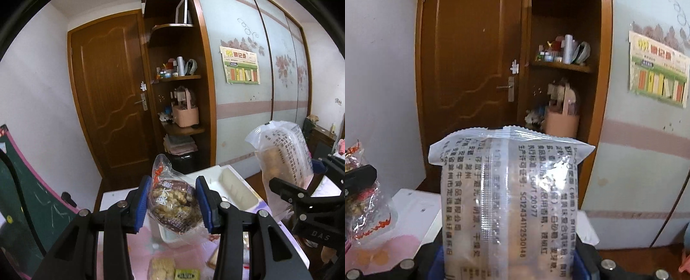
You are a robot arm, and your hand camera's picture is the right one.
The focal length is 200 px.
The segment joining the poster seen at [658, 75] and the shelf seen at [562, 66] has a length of 49 centimeters.
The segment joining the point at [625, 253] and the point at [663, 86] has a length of 116 centimeters.
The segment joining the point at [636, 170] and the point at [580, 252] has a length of 107 centimeters.
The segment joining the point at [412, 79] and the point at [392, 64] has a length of 30 centimeters.
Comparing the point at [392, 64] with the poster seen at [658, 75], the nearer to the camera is the poster seen at [658, 75].
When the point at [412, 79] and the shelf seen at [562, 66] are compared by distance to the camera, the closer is the shelf seen at [562, 66].
